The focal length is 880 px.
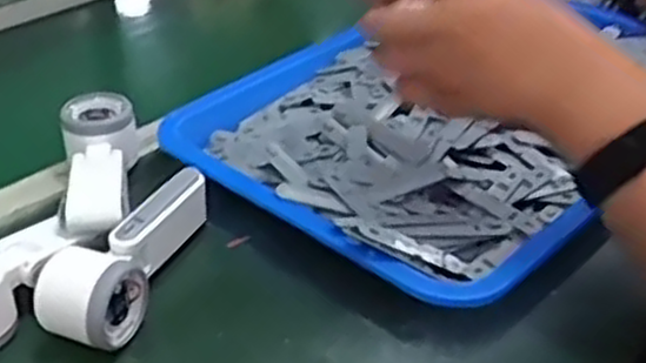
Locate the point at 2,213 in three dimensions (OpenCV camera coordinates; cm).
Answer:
(-25.2, 2.5, 67.3)

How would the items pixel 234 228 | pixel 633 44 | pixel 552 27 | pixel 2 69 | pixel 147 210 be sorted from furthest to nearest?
pixel 2 69 > pixel 633 44 > pixel 234 228 > pixel 147 210 > pixel 552 27

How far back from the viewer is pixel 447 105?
58.9cm

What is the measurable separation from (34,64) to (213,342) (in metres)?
1.040

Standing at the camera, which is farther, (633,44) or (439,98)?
(633,44)

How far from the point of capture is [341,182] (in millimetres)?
639

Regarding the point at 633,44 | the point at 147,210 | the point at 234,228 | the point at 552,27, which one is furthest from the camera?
the point at 633,44

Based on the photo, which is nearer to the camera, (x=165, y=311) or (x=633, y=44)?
(x=165, y=311)

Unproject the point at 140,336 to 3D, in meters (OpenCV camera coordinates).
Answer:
(-0.120, 0.103, 0.567)

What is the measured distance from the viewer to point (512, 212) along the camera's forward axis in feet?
2.107

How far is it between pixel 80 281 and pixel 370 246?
19.0cm

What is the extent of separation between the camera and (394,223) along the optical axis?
23.99 inches

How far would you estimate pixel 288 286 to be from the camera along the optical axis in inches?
23.94

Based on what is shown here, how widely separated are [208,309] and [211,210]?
0.335ft

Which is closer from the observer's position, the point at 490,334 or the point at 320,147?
the point at 490,334

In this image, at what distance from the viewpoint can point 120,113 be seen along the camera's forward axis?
2.305ft

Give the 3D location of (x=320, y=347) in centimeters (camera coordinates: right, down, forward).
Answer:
(-0.2, 10.7, 56.5)

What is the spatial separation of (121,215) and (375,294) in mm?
184

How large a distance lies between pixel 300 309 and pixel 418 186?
13.1 cm

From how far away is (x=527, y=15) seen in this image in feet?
1.767

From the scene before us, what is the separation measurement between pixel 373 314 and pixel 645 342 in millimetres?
170

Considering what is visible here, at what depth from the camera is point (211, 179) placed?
2.195 ft

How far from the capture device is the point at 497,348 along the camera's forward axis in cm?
56.3
